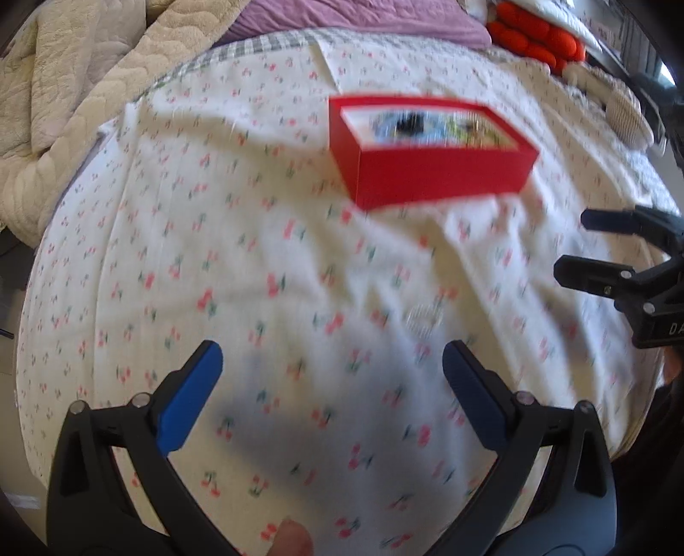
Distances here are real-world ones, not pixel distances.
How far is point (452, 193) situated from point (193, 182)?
225 mm

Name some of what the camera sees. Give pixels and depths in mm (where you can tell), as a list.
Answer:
- purple pillow (363, 21)
- beige quilted blanket (78, 86)
- cherry-print bed sheet (256, 265): 168 mm
- red open box (432, 171): 168 mm

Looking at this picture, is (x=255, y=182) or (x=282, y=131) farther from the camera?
(x=282, y=131)

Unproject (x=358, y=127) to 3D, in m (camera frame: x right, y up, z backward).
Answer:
(0.022, 0.112, -0.186)

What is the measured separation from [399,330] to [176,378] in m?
0.121

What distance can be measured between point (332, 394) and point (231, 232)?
129 millimetres

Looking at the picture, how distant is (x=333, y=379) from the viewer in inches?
5.31

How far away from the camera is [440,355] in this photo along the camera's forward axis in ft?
0.469

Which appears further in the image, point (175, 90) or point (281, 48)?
point (281, 48)

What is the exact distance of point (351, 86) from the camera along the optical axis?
0.971 feet

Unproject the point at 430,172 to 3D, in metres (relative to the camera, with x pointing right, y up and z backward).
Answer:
(0.071, 0.069, -0.169)

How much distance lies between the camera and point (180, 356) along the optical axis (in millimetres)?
139

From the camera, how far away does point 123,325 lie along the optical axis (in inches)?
5.91

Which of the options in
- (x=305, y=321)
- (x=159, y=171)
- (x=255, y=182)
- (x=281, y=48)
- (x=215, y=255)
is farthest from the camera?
(x=281, y=48)

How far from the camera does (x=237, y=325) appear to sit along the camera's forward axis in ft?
0.490

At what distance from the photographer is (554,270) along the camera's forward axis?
0.361ft

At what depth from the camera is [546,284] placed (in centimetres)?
16.2

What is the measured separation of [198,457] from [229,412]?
0.039m
